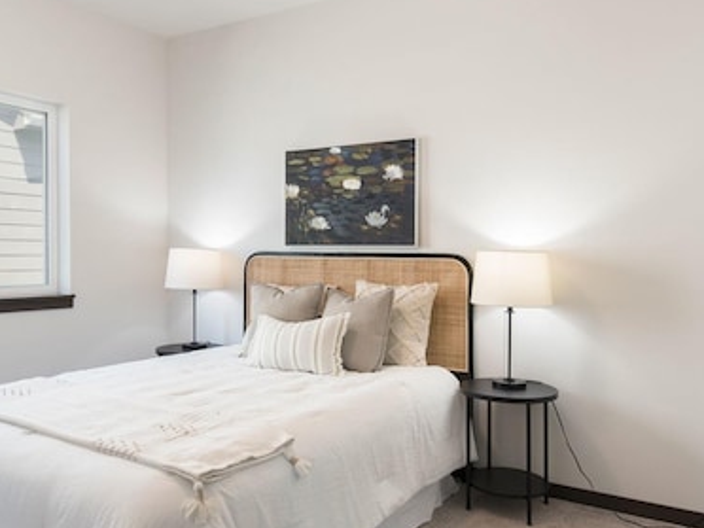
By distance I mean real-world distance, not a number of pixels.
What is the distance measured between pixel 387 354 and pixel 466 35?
1.82 metres

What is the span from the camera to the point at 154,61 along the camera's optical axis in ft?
14.7

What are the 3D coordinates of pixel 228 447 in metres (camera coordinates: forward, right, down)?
(1.88, -0.39, 0.57)

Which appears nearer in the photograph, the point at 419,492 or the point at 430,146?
the point at 419,492

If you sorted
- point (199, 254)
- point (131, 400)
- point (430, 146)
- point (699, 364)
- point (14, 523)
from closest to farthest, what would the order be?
point (14, 523), point (131, 400), point (699, 364), point (430, 146), point (199, 254)

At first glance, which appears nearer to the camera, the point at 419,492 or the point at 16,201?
the point at 419,492

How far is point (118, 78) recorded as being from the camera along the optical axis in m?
4.22

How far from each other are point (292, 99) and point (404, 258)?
135cm

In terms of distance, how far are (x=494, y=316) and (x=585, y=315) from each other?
0.47 meters

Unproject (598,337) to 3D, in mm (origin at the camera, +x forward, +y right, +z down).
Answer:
(3006, 1224, 365)

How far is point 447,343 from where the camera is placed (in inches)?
132

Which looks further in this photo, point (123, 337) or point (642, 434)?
point (123, 337)

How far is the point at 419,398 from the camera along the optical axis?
2804 mm

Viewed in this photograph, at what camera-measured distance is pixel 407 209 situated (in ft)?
11.5

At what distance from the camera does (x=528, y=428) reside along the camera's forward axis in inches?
115

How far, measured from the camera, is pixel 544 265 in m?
2.86

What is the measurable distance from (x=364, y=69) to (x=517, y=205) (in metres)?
1.28

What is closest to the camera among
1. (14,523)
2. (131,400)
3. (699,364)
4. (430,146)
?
(14,523)

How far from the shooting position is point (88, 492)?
5.44ft

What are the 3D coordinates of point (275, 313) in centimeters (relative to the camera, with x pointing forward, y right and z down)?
(338, -43, 28)

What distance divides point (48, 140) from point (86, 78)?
0.49 meters

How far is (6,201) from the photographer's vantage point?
12.3 ft

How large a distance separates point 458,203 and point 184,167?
2196mm
